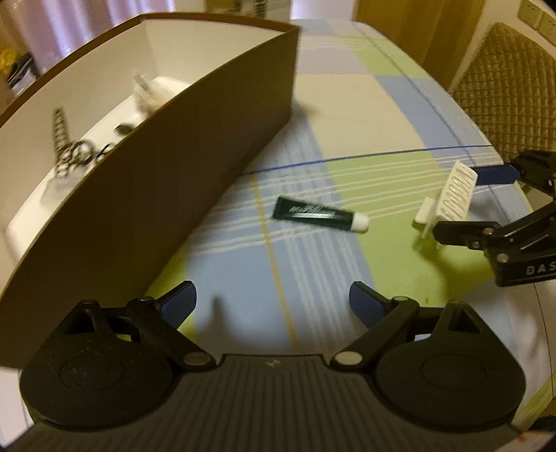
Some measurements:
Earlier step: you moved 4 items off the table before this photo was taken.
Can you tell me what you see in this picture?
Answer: A brown open-topped box with a pale inside stands on a patterned table near a short dark item with pale ends, with a black gripper along the bottom and a black arm holding something pale on the right.
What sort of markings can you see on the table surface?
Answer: It has rows of small, coil-like loop markings.
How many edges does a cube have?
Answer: Twelve edges
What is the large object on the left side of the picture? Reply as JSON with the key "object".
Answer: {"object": "open-topped box"}
How much deeper does point (343, 187) sit in the image than the brown box @ (173, 174), in cm?
Answer: 8.6 cm.
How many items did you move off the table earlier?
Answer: 4 items
